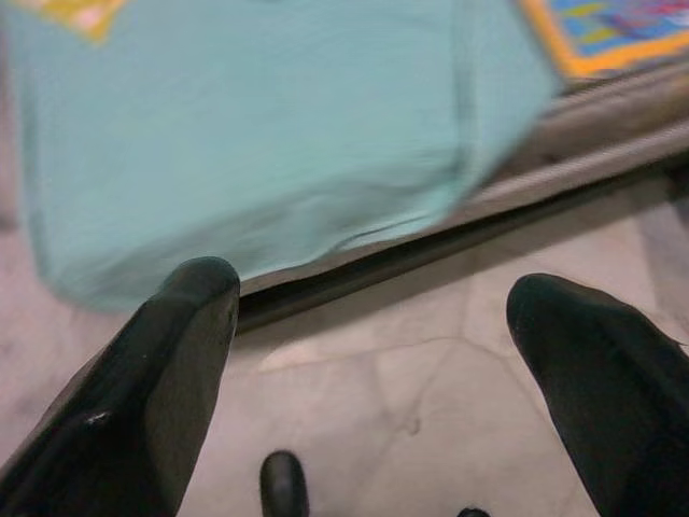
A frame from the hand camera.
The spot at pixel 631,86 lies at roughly 15.1 in from the camera.
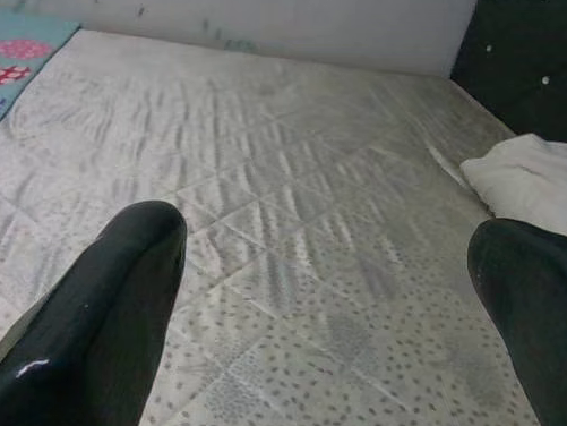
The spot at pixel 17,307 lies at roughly 20.7 in from the camera.
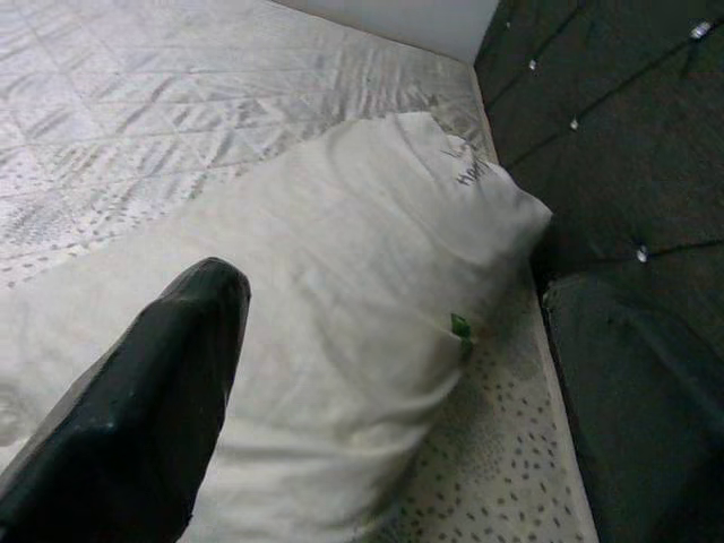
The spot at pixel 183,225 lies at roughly 15.9 in from the camera.
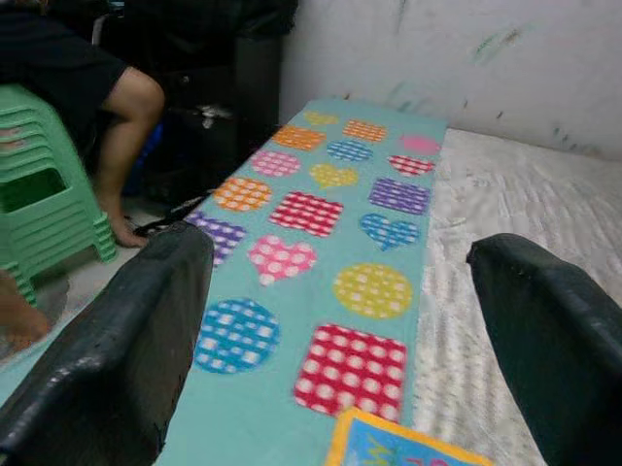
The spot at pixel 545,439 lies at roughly 2.9 in from the camera.
